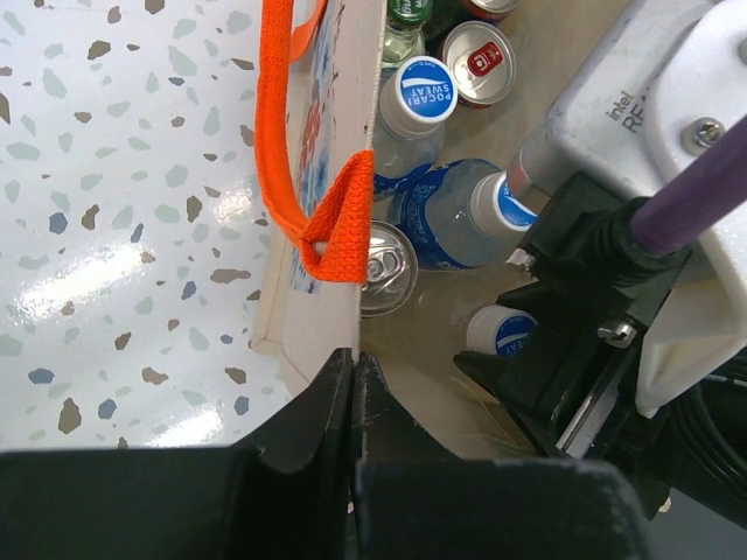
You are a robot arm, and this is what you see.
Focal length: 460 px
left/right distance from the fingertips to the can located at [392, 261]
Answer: right: 15 millimetres
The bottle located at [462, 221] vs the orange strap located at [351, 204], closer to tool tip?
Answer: the orange strap
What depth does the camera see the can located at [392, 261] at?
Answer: 258 millimetres
